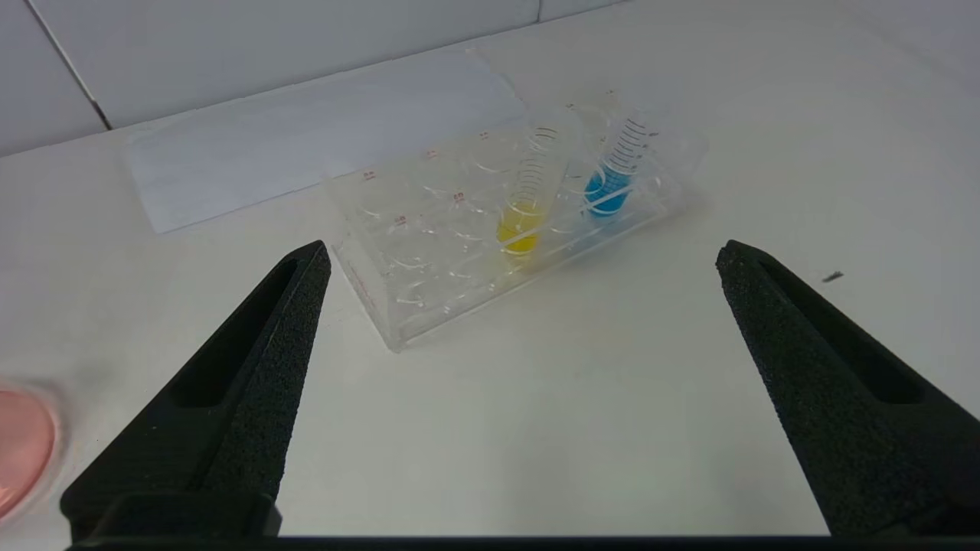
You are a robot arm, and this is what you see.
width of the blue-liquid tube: 2.3 cm
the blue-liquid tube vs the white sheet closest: the blue-liquid tube
